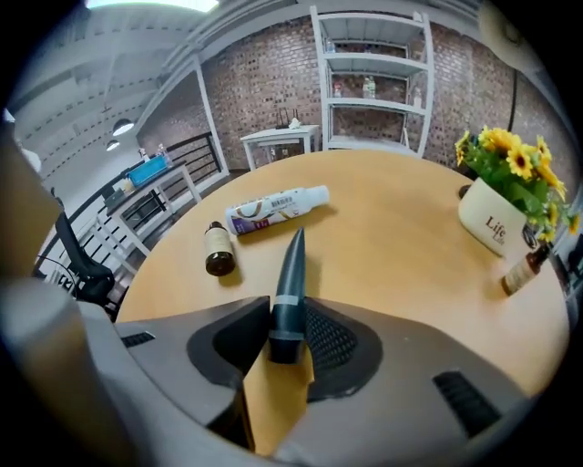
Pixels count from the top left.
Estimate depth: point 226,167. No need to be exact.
It's roughly 274 centimetres from the lens.
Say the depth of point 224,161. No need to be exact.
About 265 centimetres.
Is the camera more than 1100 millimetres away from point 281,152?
yep
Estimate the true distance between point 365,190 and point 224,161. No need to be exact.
315 centimetres
